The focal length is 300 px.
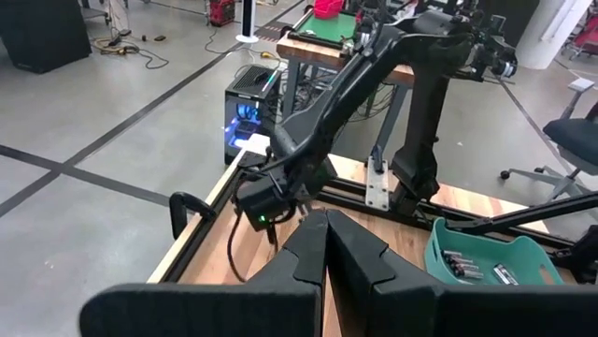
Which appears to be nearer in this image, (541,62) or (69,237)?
(69,237)

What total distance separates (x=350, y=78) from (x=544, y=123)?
3968 millimetres

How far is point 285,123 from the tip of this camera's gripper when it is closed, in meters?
0.330

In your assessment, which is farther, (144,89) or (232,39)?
(232,39)

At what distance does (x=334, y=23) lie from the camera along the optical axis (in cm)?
193.7

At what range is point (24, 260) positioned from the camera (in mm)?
1324

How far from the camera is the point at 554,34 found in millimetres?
4337

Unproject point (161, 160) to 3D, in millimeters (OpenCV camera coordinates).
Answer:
(-914, -69, 1973)

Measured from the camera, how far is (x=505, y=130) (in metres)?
3.065

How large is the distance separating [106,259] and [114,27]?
3200 mm

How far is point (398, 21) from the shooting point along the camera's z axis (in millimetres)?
420

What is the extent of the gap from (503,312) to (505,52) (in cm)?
159.3

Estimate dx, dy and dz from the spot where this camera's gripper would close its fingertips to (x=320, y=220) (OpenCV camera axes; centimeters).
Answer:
(-0.4, -0.4, -1.6)

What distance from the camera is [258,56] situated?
143.71 inches

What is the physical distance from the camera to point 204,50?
353.9 cm

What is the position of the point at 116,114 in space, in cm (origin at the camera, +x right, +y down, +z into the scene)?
(-141.2, -43.1, 229.9)

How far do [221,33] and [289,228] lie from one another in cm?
418.0

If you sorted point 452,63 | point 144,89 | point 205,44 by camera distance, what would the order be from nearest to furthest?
point 452,63
point 144,89
point 205,44

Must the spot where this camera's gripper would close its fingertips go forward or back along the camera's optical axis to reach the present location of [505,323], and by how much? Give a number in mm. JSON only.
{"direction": "back", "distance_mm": 73}

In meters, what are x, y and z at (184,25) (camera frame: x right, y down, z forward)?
(-1.590, -1.984, 4.109)

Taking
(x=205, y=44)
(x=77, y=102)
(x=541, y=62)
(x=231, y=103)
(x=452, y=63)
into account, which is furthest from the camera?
(x=541, y=62)

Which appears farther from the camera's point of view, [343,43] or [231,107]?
[231,107]

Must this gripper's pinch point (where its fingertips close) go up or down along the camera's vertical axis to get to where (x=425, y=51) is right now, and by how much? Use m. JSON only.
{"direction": "up", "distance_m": 0.172}

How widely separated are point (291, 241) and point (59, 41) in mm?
3534

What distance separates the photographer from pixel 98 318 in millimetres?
36

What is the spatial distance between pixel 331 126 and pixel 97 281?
4.601 ft

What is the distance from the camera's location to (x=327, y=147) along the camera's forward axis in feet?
1.347
